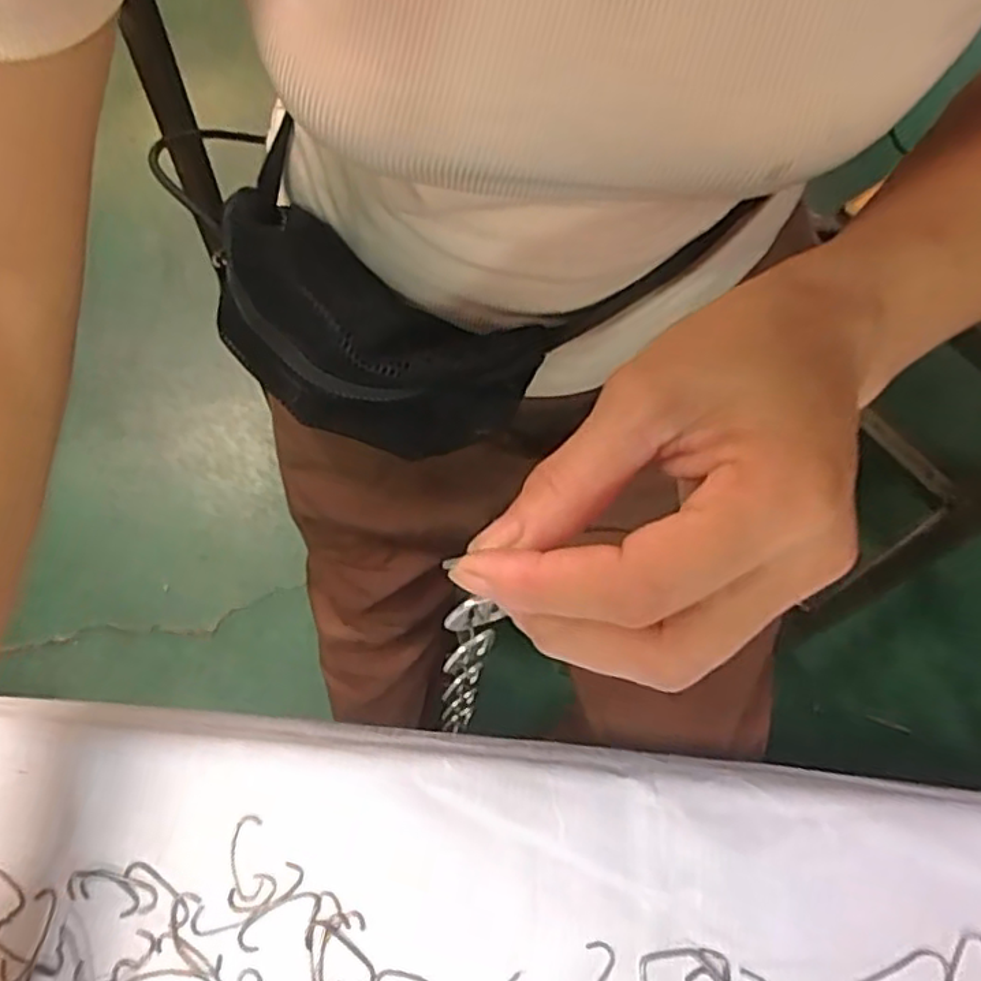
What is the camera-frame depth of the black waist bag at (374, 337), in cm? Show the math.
Edge pixels: (224, 240), (520, 408)
True span parallel to the image plane ~ 17.8 cm
Apparent span = sqrt((520 - 224)**2 + (408 - 240)**2) = 340 px
Focal length ~ 770 px
Distance = focal length * true span / apparent span = 770 * 17.8 / 340 = 40.3 cm
